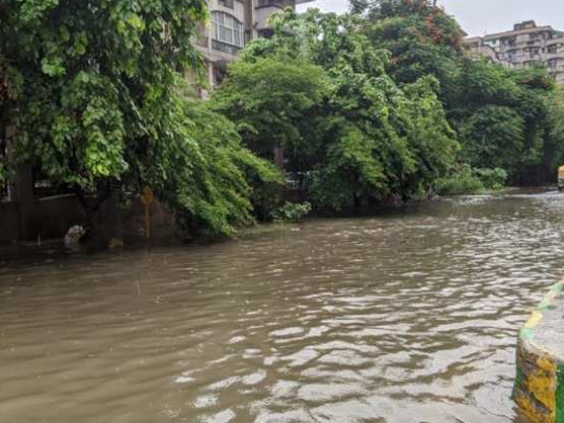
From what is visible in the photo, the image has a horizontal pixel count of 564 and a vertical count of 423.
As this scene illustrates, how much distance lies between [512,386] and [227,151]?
39.8ft

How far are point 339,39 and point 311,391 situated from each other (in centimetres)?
2246

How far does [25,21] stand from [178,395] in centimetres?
679

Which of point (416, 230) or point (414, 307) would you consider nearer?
point (414, 307)

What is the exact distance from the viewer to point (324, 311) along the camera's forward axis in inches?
255

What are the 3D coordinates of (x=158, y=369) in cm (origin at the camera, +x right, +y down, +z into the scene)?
(-94, 120, 451)

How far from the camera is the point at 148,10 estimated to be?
8.85m

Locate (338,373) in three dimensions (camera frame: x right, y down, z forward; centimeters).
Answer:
(42, 121, 439)

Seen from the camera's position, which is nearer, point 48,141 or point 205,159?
point 48,141

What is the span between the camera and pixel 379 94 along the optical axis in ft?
71.7

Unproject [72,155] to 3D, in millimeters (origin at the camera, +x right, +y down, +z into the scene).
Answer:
(-3450, -923, 9896)

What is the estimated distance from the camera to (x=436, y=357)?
4.74 metres

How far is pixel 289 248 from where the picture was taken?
12404 millimetres

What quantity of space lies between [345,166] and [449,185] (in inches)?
708

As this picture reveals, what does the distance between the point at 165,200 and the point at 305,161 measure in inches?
411

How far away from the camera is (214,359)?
4764mm

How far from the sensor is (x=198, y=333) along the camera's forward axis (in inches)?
220

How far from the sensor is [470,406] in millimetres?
3738

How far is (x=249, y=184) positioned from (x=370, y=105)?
21.2 ft

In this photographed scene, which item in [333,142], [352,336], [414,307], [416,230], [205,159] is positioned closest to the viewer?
[352,336]

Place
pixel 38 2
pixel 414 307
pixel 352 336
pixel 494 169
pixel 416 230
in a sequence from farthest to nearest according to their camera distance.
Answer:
pixel 494 169 > pixel 416 230 > pixel 38 2 > pixel 414 307 > pixel 352 336

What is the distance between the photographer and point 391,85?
974 inches

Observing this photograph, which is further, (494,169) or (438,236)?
(494,169)
